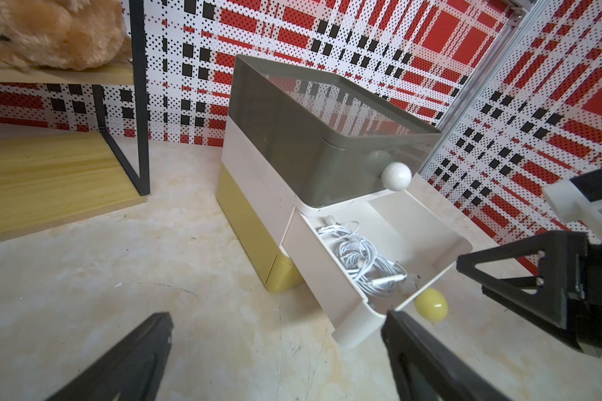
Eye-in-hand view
Operator: If objects in the photo were listed from top to bottom, which of the white knob at (x=395, y=176) or the tan plush toy would come later?
Robot: the white knob
Operator: Suppose the yellow knob at (x=432, y=306) gets flicked horizontally so it leaves the picture as soon as possible. Does it go left or right?
Robot: right
Operator: Going by the picture, should the yellow knob at (x=432, y=306) be shifted right or left to make it more off-centre?
Robot: right
Operator: Told to pick the object farther left in the photo, which should the robot choose: the tan plush toy or the white knob at (x=395, y=176)?
Robot: the tan plush toy
Operator: If this image were spun half a turn, would the gripper appear right of the white knob at (x=395, y=176)?
Robot: yes
